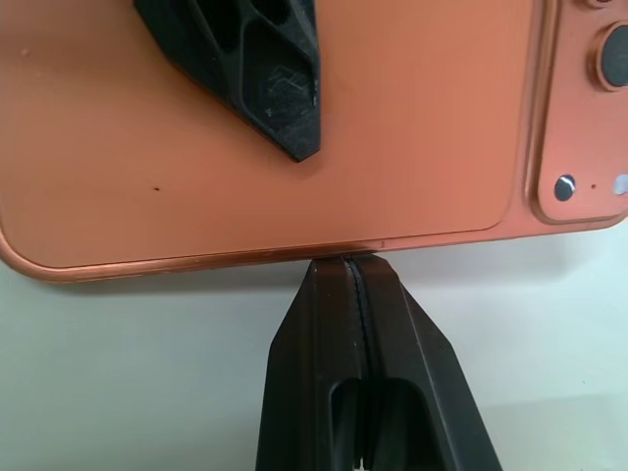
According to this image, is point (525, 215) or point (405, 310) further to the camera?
point (525, 215)

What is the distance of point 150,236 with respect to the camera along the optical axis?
0.078 metres

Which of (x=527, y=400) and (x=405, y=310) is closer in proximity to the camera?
(x=405, y=310)

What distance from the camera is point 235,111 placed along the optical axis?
72 millimetres

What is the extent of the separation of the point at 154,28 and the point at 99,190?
0.103 ft

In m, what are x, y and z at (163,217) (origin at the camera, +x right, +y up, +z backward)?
(-0.029, 0.004, -0.078)

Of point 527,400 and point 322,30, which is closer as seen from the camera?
point 322,30

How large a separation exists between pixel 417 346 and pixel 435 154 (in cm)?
4.8

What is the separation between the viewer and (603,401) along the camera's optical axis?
5.13 inches

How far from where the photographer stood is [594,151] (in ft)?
0.322

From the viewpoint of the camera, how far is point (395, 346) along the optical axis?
0.062 meters

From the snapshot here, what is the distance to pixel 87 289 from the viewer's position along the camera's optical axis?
9.0 cm

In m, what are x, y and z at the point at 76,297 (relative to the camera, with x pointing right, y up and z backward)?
(-0.054, -0.015, -0.089)

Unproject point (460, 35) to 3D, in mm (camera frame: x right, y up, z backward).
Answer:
(34, 45, -87)

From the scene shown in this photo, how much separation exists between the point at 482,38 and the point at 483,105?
15 millimetres

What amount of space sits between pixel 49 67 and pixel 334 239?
2.50 inches

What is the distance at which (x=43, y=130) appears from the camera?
7.0 cm

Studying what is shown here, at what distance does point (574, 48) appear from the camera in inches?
3.61

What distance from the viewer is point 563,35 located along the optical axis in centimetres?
9.0

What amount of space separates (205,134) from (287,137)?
0.053 ft
